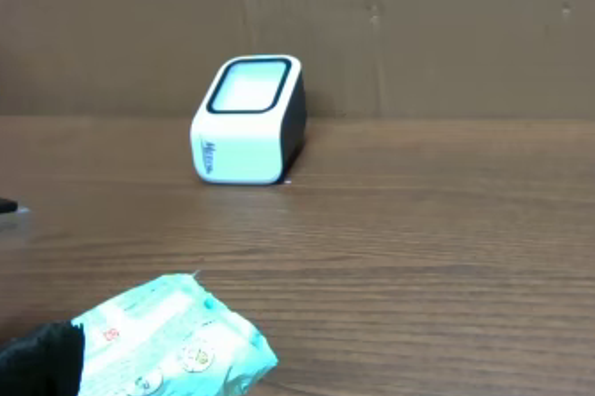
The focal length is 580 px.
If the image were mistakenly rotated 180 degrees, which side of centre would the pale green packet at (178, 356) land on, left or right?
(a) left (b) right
b
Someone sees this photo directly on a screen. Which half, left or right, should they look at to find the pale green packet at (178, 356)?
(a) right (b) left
b
